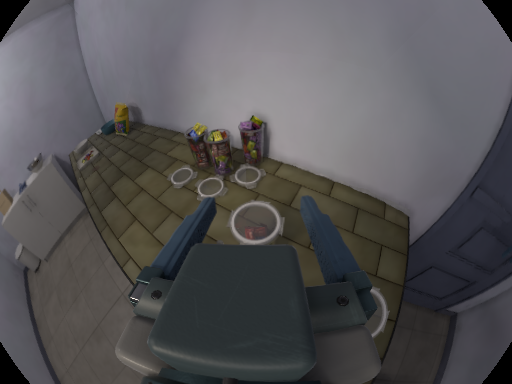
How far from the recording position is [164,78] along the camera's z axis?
0.65 m

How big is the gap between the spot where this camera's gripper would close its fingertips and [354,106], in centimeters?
40.5

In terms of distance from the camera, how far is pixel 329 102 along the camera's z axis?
411 millimetres

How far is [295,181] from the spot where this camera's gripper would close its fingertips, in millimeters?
433

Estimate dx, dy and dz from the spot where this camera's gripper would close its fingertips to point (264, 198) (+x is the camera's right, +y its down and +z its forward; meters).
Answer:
(0.024, 0.008, 0.368)

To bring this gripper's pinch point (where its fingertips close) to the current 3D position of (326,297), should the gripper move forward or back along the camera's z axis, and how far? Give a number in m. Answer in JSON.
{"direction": "back", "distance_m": 0.117}

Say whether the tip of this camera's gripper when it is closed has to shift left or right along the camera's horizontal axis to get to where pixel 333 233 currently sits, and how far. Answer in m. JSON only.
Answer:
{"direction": "right", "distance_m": 0.047}

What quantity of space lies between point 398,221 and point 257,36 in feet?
2.31

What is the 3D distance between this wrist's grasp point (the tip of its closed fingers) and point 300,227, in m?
0.33

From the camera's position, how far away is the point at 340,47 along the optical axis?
0.955ft

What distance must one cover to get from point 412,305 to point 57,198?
11.158 feet

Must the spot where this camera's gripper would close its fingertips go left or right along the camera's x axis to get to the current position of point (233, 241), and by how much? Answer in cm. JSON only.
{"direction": "left", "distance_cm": 5.9}

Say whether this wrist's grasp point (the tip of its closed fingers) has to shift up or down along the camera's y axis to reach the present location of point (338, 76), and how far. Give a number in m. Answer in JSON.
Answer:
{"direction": "up", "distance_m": 0.301}

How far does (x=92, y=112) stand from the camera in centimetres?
140.8

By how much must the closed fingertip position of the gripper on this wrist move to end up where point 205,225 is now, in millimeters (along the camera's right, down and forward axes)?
(-42, 15, -31)

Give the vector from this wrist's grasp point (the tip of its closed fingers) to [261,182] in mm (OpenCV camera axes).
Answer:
(16, -43, 414)

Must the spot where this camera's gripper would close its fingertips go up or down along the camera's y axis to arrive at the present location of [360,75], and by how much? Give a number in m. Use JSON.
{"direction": "up", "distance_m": 0.293}

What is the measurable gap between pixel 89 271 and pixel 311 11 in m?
2.17

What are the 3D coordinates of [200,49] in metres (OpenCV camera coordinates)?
(-0.197, -0.505, 0.470)

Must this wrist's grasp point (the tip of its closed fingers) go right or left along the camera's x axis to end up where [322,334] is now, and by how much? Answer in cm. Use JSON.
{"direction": "right", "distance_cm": 1.8}
